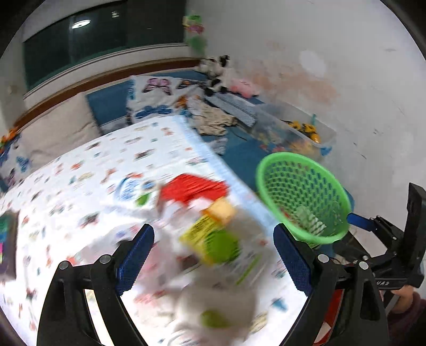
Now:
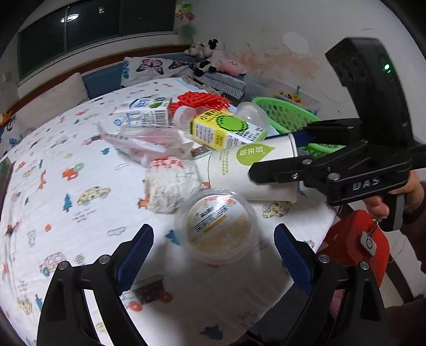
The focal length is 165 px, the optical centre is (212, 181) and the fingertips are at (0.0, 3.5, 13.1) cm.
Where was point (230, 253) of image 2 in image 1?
out of view
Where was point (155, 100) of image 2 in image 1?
[143, 186]
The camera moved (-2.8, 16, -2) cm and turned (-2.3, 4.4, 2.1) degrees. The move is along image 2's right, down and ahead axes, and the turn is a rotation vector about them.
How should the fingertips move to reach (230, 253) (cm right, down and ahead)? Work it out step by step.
Match in image 1: out of view, so can't triangulate
Depth ≈ 11.9 cm
Right of the camera ≈ 1.4 cm
Down from the camera ≈ 5.7 cm
Offset = (right, down, depth) - fingertips = (1.4, 5.7, 11.9) - (0.0, 3.5, 13.1) = (1.4, 2.2, -1.2) cm
Would the fingertips close on that exact spot? maybe
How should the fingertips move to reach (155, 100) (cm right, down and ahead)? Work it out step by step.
Match in image 1: (143, 186)
Lens distortion: too large to triangulate
Depth ≈ 27.5 cm
Right of the camera ≈ -11.0 cm
Down from the camera ≈ -15.6 cm
Offset = (right, down, depth) - fingertips = (-11.0, -15.6, 27.5) - (0.0, 3.5, 13.1) = (-11.0, -19.1, 14.4) cm
Would the fingertips close on that exact spot? no
